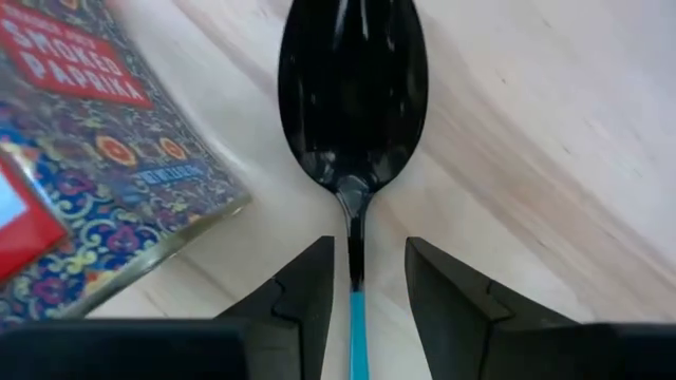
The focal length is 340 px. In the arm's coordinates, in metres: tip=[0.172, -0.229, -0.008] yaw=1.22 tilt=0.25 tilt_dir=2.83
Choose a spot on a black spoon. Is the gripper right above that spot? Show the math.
Black spoon: at (353, 59)
Where the gripper would land: (370, 246)
Error right in the image ≈ -0.007 m
Error up in the image ≈ 0.058 m
Image right, in the arm's axes = (cos(yaw), sin(yaw)) = (cos(1.22), sin(1.22)) = (0.344, 0.939)
Image up, in the arm's axes = (-sin(yaw), cos(yaw)) = (-0.939, 0.344)
Move = error right × image right + error up × image up = -0.007 × (0.344, 0.939) + 0.058 × (-0.939, 0.344) = (-0.057, 0.013) m
Goal = tip + move = (0.172, -0.229) + (-0.057, 0.013) = (0.115, -0.216) m
Length of the move = √((-0.057)² + 0.013²) = 0.058 m
Lined up (within 0.02 m)? 0.058 ≥ 0.02, so no
